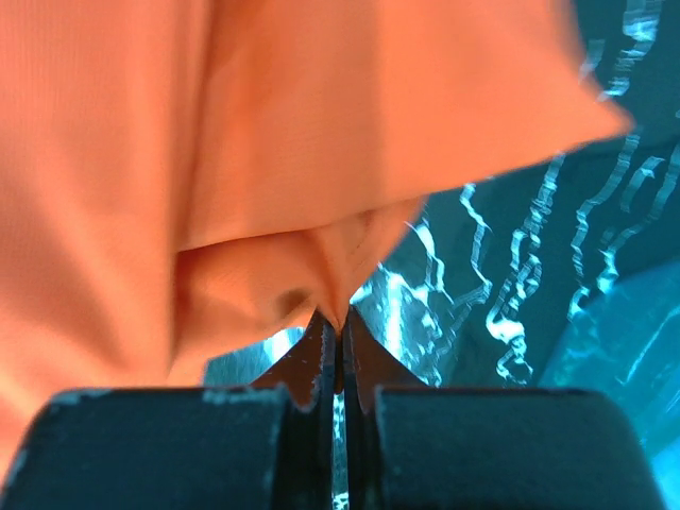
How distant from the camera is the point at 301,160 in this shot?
0.128 m

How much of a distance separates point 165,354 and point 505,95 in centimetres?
14.4

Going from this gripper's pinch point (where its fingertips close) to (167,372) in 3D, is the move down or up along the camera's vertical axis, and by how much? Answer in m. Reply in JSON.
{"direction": "down", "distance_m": 0.022}

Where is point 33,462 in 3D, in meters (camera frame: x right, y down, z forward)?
(-0.023, 0.015, 0.030)

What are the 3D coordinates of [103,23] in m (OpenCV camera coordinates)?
(-0.062, -0.061, 0.106)

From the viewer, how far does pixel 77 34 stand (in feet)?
0.350

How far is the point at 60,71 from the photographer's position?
0.111 meters

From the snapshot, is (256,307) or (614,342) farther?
(614,342)

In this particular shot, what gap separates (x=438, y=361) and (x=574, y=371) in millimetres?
113

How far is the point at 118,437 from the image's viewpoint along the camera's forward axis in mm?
31

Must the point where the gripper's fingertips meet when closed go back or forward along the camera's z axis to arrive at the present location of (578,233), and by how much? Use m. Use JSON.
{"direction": "forward", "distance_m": 0.051}

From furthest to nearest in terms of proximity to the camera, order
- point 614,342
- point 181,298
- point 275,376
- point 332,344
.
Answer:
point 614,342 > point 181,298 > point 332,344 > point 275,376

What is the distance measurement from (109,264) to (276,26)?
85mm

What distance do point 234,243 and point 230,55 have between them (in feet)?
0.193

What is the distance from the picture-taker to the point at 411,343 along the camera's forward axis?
0.707ft

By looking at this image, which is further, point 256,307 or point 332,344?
point 256,307

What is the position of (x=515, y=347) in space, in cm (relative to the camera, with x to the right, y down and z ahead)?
(10.2, 5.2, 24.6)

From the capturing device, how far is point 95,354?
0.132 meters

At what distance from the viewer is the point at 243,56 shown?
0.398 feet

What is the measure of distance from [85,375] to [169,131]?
85mm

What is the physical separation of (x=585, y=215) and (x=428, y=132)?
0.347ft

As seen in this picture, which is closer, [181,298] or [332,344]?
[332,344]

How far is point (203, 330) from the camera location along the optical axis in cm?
15.2

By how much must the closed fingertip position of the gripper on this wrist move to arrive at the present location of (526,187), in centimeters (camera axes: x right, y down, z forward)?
(7.8, -5.0, 2.4)

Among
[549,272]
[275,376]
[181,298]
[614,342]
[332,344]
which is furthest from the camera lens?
[614,342]

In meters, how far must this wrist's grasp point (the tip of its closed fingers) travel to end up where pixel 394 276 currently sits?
0.043

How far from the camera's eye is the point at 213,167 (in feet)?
0.421
